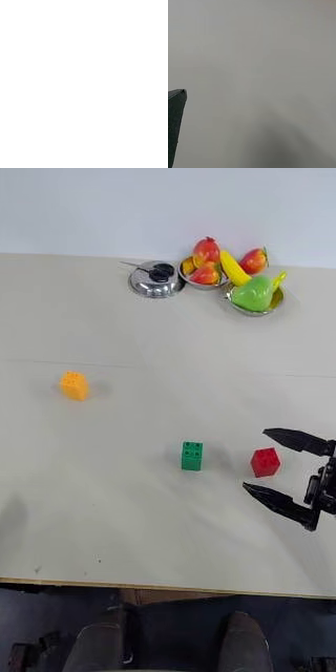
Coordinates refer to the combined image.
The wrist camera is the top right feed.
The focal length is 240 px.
Question: Determine whether point (x=168, y=152) is located at a distance greater than 10 centimeters from the camera.
Answer: no

Question: Pick the nearer of point (x=270, y=107) and point (x=262, y=154).
Answer: point (x=262, y=154)

Question: Can you tell me which is farther away, point (x=168, y=93) or point (x=307, y=133)?
Answer: point (x=307, y=133)

Question: point (x=265, y=134) further than 9.1 centimeters from cam
Answer: yes

Question: How far is point (x=283, y=148) to point (x=262, y=154)?
Answer: 1.2 centimeters

